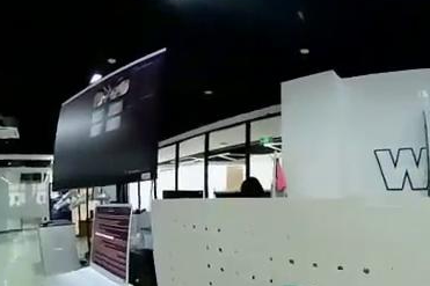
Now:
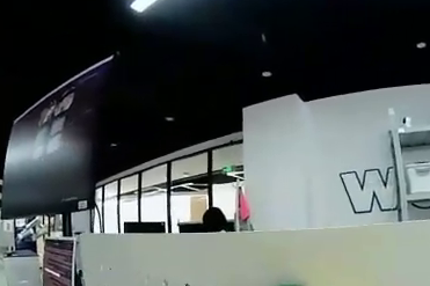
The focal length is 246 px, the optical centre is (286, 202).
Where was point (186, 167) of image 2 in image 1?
[223, 138]
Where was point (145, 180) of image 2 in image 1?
[183, 149]
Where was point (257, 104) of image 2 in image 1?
[296, 79]
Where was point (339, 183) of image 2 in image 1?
[373, 159]
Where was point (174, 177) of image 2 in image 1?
[212, 147]
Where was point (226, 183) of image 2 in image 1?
[264, 154]
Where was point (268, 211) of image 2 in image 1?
[303, 183]
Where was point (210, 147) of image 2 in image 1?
[248, 119]
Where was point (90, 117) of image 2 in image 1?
[151, 101]
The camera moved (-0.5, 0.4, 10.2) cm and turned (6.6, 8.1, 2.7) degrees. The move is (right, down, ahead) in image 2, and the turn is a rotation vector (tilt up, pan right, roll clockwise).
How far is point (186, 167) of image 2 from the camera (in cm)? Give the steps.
In image 1: (223, 138)
Lens distortion: too large to triangulate
Estimated depth ≈ 398.5 cm
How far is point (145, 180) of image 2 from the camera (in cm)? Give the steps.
In image 1: (183, 149)
Lens distortion: too large to triangulate
Estimated depth ≈ 432.7 cm
